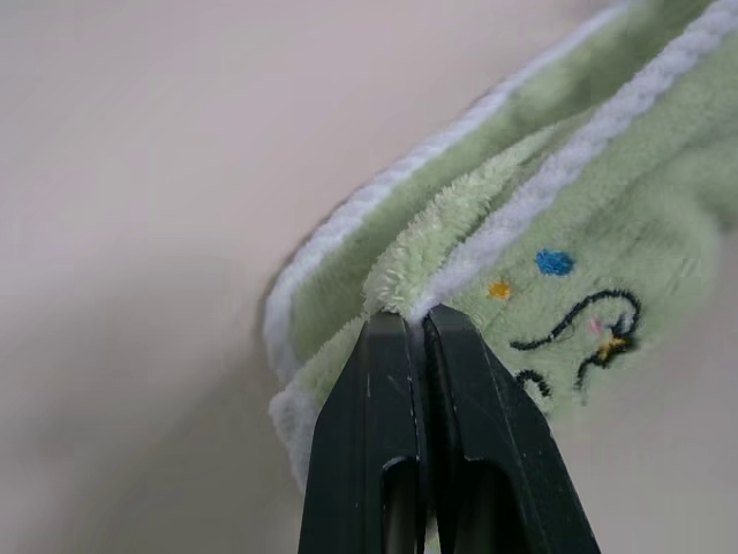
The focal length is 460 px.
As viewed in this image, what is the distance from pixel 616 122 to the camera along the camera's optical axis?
11.2cm

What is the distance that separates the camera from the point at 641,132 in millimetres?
113

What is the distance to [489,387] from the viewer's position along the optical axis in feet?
0.225

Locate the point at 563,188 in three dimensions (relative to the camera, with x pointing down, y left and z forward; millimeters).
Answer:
(-22, -47, 110)

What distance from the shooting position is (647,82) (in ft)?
0.374

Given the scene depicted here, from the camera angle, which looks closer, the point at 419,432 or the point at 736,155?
the point at 419,432

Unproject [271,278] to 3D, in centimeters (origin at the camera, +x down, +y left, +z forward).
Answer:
(0.0, 3.3, 15.5)

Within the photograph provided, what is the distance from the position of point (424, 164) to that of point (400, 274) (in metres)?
0.066

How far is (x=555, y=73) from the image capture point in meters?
0.160

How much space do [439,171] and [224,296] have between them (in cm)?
8.2

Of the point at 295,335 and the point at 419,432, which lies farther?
the point at 295,335

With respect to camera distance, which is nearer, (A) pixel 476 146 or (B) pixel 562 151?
(B) pixel 562 151

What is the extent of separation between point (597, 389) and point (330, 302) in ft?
0.241

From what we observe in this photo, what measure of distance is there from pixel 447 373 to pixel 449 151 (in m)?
0.098

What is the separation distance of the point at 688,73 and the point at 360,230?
3.79 inches

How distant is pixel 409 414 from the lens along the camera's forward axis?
0.064 metres

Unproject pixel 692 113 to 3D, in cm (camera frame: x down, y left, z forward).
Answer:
(-4.2, -8.2, 11.4)

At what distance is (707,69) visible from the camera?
4.53 inches

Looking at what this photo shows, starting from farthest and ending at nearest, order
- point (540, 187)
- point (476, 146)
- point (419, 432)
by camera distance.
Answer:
point (476, 146) > point (540, 187) > point (419, 432)

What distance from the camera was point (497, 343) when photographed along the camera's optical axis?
0.107m

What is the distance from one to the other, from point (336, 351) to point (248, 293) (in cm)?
6.9

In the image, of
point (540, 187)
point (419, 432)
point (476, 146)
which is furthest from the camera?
point (476, 146)

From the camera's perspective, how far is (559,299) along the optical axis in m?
0.109
